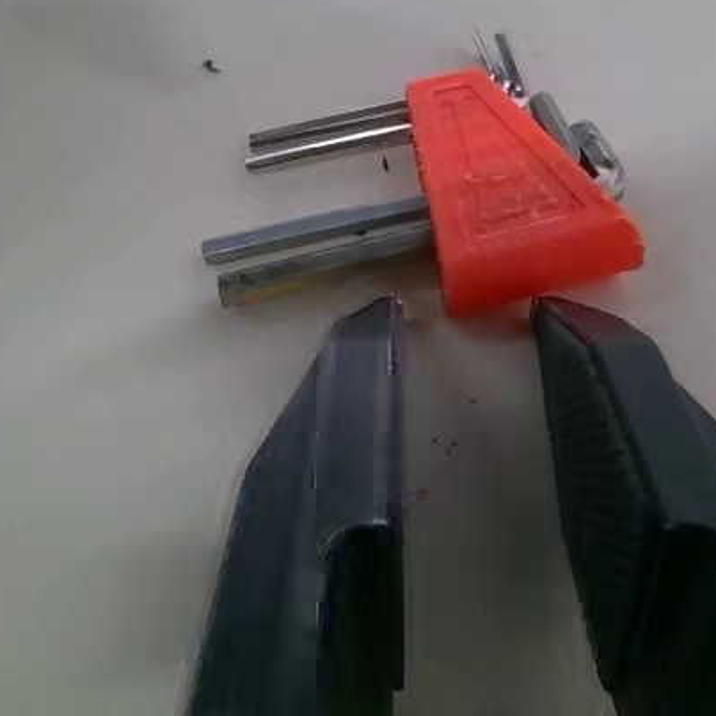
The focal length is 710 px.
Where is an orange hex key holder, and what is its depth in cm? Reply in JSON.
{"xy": [521, 217], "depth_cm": 9.7}
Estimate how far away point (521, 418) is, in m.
0.096
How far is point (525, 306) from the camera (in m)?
0.106
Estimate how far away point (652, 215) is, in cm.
11.4
